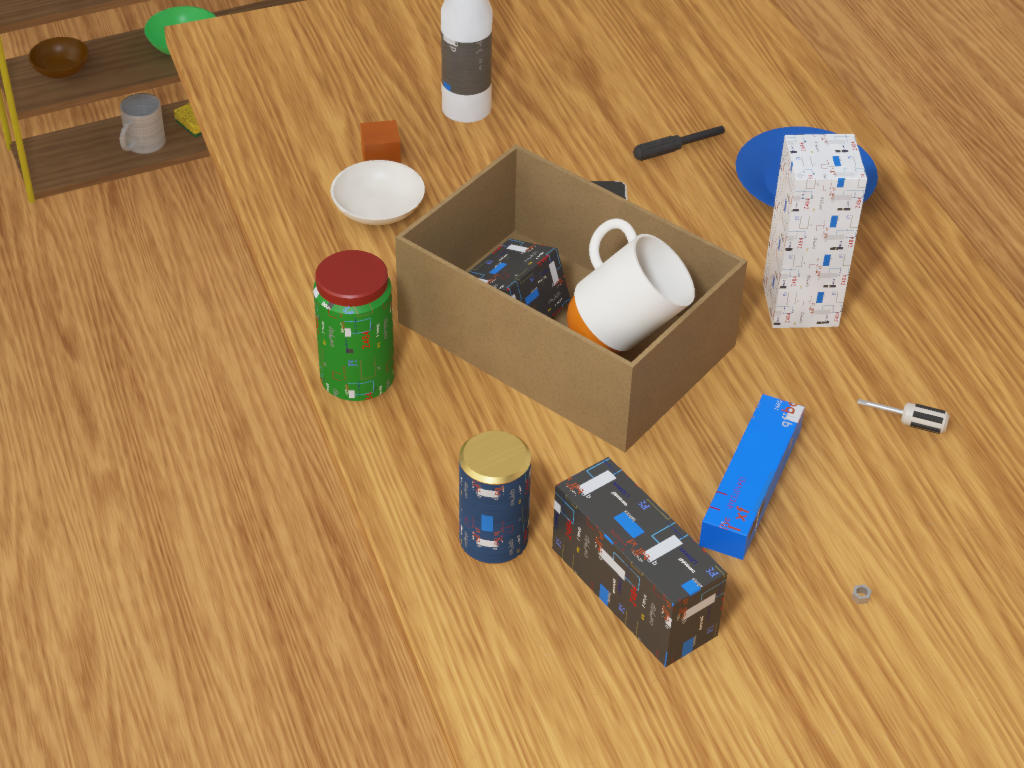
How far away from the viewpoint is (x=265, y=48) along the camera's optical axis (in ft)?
7.750

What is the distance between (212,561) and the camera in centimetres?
285.8

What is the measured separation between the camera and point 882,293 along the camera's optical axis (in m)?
2.060

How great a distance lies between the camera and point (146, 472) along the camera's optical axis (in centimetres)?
298.3

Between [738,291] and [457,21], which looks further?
[457,21]

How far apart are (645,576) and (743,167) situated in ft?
2.262

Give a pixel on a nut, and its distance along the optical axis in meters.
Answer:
(861, 590), 1.762 meters

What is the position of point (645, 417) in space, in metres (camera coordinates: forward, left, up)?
(1.886, -0.134, -0.034)

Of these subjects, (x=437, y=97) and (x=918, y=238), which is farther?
(x=437, y=97)

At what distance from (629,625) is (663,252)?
0.390m

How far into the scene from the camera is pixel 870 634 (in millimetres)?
1730

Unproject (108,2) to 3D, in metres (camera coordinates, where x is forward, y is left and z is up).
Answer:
(3.239, 0.695, 0.657)

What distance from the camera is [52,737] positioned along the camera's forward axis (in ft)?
8.629

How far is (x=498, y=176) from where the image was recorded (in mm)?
2032

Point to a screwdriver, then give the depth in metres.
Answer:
(916, 415), 1.899 metres

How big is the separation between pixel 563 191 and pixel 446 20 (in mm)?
288

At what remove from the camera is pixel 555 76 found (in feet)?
7.648

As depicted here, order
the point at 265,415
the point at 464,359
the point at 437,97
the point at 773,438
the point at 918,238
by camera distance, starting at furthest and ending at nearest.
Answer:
the point at 265,415
the point at 437,97
the point at 918,238
the point at 464,359
the point at 773,438

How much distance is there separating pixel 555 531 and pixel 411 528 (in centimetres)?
14.3
